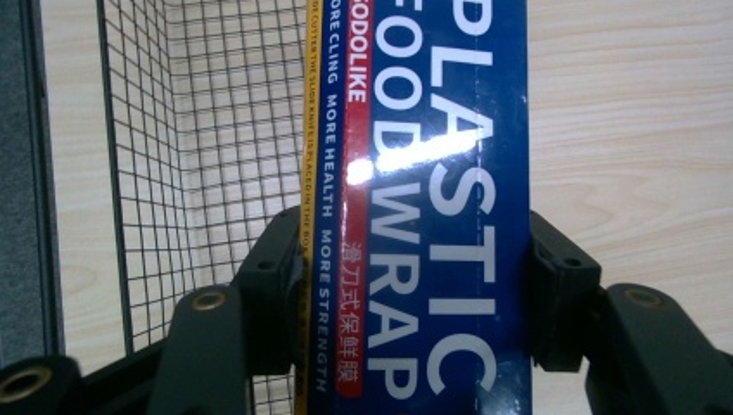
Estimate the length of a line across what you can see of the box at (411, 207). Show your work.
Real size ≈ 5.0 cm
Edge pixels: (301, 207), (528, 207)
Size in the image = 528 - 301 = 227 px
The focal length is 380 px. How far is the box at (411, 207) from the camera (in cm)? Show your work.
Distance = focal length · real size / size in the image = 380 · 5.0 / 227 = 8.4 cm
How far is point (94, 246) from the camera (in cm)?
24.7
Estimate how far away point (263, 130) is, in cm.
25.5
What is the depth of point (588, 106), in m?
0.264
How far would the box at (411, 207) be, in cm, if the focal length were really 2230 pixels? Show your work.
Distance = focal length · real size / size in the image = 2230 · 5.0 / 227 = 49.1 cm
